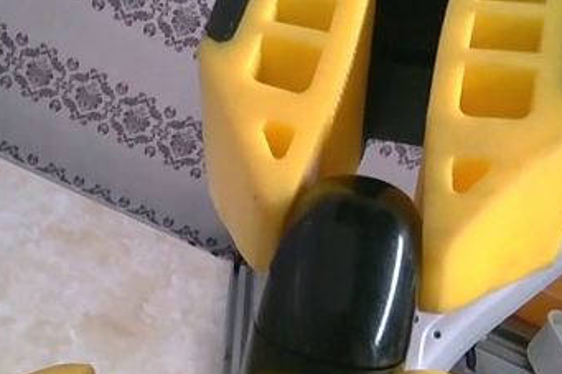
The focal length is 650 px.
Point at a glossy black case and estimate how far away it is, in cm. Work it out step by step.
Pixel: (328, 340)
Opposite edges: (252, 331), (405, 361)
Size in the image = sqrt((405 - 252)**2 + (361 - 331)**2) = 156 px
Physical size ~ 1.9 cm
Distance = focal length * physical size / size in the image = 650 * 1.9 / 156 = 7.9 cm
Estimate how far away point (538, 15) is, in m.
0.101
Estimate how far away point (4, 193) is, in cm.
64.3
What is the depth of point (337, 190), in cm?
8.7
